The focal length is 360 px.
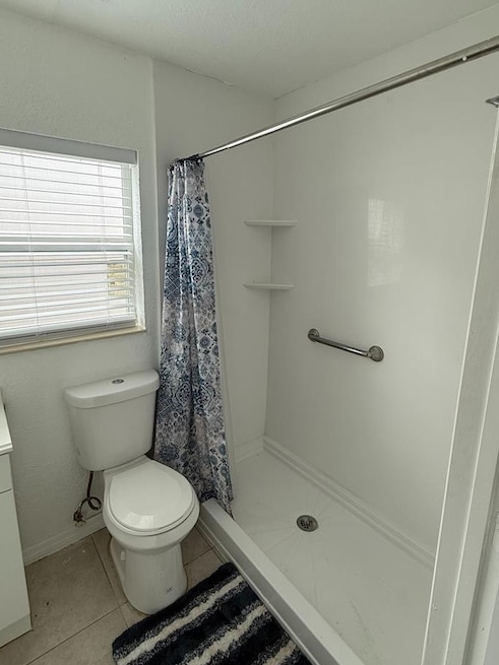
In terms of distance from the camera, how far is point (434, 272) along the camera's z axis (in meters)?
1.49

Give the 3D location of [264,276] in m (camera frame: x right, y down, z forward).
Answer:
(0.09, -0.36, 2.22)

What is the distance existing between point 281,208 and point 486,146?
3.50 feet

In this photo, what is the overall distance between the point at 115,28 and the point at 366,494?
2421 millimetres

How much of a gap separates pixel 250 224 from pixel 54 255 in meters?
1.03

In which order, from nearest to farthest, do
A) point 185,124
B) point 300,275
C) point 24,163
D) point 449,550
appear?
point 449,550, point 24,163, point 185,124, point 300,275

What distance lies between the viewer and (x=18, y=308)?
59.7 inches

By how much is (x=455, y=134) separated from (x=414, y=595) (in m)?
1.88

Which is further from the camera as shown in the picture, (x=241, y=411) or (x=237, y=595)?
(x=241, y=411)

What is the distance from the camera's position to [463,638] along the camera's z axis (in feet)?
1.95

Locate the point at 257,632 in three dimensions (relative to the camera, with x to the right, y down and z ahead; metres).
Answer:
(0.03, 1.12, 1.46)

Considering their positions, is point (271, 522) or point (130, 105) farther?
point (271, 522)

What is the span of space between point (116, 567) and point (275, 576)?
2.39 feet

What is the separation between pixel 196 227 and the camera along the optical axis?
1.62 metres

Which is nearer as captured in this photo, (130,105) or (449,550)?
(449,550)

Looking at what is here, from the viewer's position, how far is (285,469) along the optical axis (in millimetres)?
2327

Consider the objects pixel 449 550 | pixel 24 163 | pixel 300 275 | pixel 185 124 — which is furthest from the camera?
pixel 300 275

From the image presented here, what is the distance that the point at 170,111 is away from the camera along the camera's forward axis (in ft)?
5.31

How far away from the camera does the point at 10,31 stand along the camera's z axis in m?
1.23

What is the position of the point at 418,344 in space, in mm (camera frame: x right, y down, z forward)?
(748, 43, 1609)

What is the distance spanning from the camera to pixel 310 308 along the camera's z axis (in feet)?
6.67

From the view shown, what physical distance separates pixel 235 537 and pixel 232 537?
1 centimetres

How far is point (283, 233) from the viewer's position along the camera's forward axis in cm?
209
